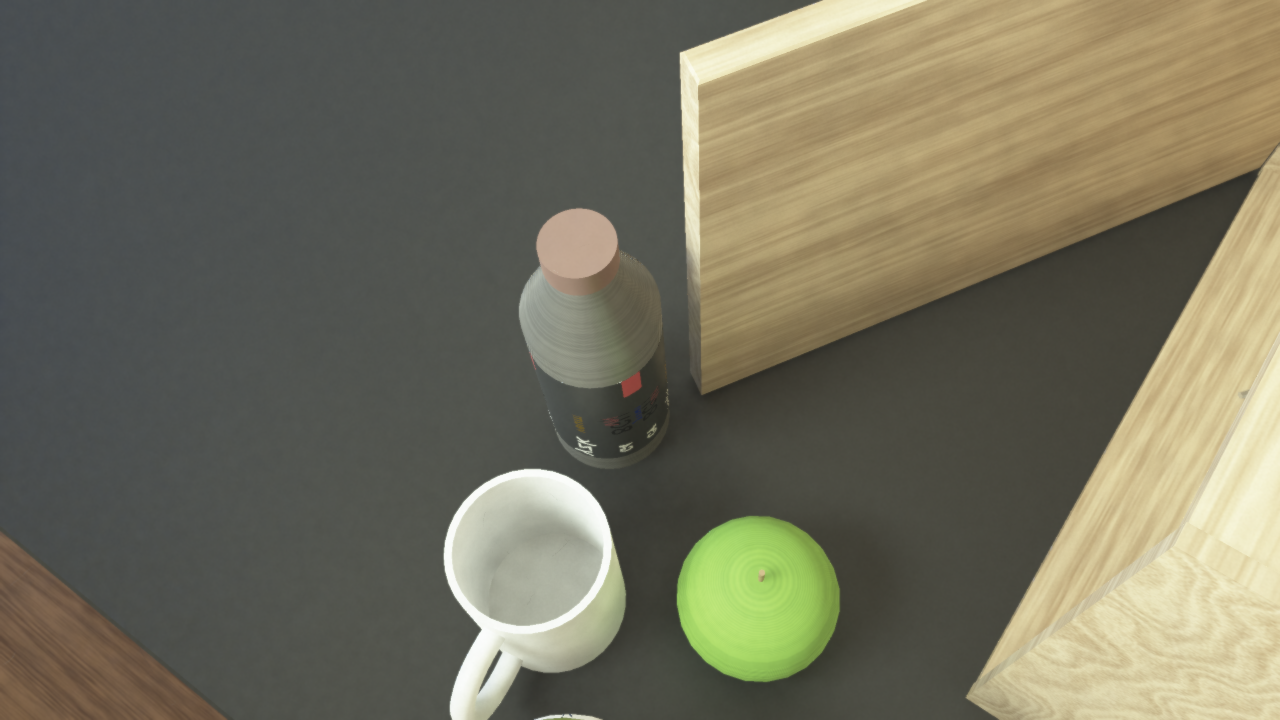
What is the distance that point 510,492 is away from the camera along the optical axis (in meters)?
0.469

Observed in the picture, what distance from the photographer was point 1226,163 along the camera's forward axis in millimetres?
574

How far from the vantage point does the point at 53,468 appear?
22.22 inches

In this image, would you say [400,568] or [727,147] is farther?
[400,568]

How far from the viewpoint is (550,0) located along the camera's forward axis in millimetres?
679

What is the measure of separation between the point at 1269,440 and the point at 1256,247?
0.337 m

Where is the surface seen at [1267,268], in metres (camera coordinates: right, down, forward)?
(0.319, -0.046, 0.567)

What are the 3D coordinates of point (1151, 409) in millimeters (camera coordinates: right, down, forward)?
(247, 24, 538)

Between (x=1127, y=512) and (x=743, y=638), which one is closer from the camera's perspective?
(x=743, y=638)

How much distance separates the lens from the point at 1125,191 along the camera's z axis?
55.2 cm

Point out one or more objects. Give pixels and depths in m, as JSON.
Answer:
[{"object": "mug", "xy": [530, 578], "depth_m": 0.523}]

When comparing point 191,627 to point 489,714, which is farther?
point 191,627

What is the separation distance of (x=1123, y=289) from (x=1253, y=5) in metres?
0.170

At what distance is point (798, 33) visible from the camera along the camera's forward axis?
348 mm

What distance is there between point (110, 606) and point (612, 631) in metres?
0.242

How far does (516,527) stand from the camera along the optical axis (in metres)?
0.509

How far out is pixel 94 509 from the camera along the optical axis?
55.4 centimetres

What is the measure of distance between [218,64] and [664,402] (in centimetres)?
36.2
